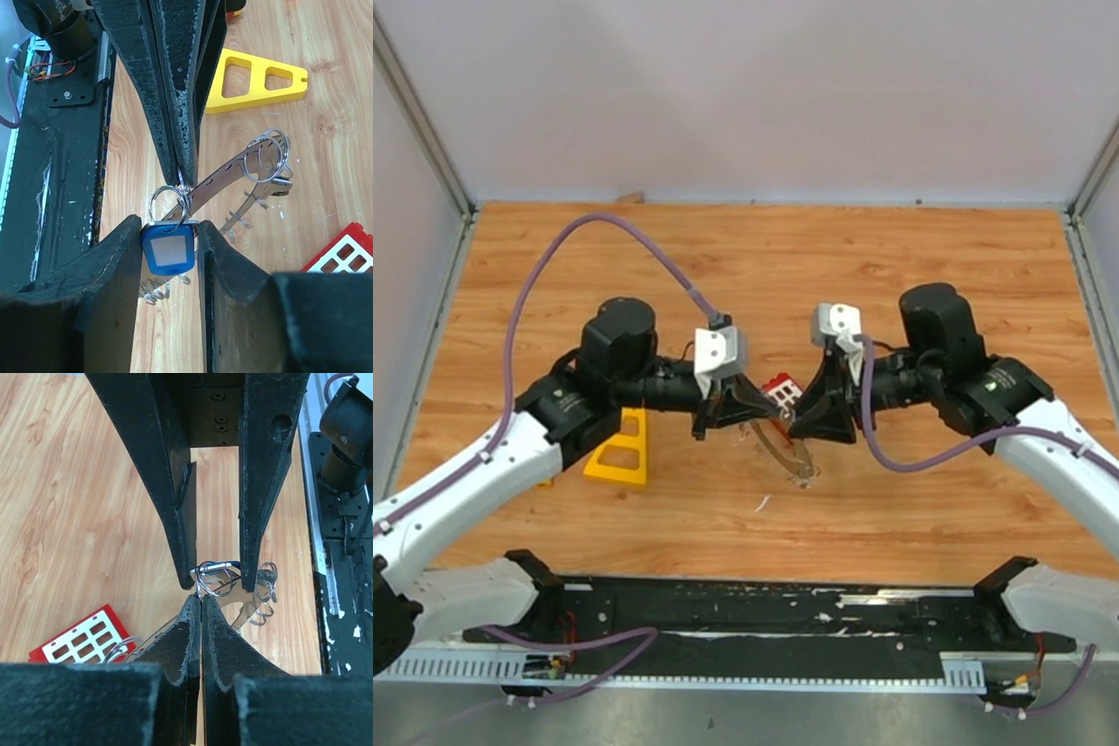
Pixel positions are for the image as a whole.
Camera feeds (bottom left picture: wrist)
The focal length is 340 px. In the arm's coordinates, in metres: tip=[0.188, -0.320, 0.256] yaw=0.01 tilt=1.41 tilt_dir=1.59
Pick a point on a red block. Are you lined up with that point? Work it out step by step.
Red block: pixel (82, 638)
Going straight down, the gripper lands at: (210, 689)
Error right in the image ≈ -0.134 m
Error up in the image ≈ 0.045 m
Image right, in the arm's axes = (cos(yaw), sin(yaw)) = (cos(0.01), sin(0.01)) = (1.000, 0.010)
Image up, in the arm's axes = (-sin(yaw), cos(yaw)) = (-0.010, 1.000)
Move = error right * image right + error up * image up = -0.134 * (1.000, 0.010) + 0.045 * (-0.010, 1.000) = (-0.134, 0.044) m
Target = tip + move = (0.188, -0.320) + (-0.134, 0.044) = (0.054, -0.276) m
Length of the move = sqrt((-0.134)^2 + 0.044^2) = 0.141 m
Lined up (within 0.02 m)? 0.141 >= 0.02, so no
